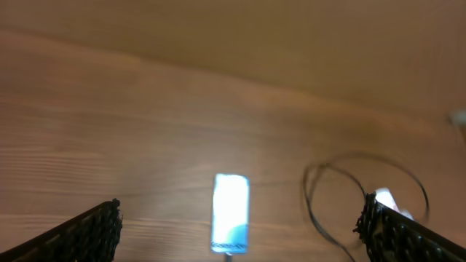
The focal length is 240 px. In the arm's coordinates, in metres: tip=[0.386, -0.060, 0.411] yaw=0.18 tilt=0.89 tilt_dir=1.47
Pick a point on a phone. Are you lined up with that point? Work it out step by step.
Phone: pixel (230, 203)
Where the gripper would land if lowered vertically: (164, 224)
Gap right in the image: about 0.136 m
Gap up in the image: about 0.046 m
Image right, in the arm's axes = (cos(yaw), sin(yaw)) = (cos(0.18), sin(0.18)) = (0.984, 0.179)
Image up, in the arm's axes = (-sin(yaw), cos(yaw)) = (-0.179, 0.984)
Move = gap right * image right + gap up * image up = 0.136 * (0.984, 0.179) + 0.046 * (-0.179, 0.984) = (0.126, 0.070) m
New position = tip + move = (0.386, -0.060) + (0.126, 0.070) = (0.512, 0.010) m
Distance to move = sqrt(0.126^2 + 0.070^2) = 0.144 m
Lined up (within 0.02 m)? 0.144 >= 0.02, so no
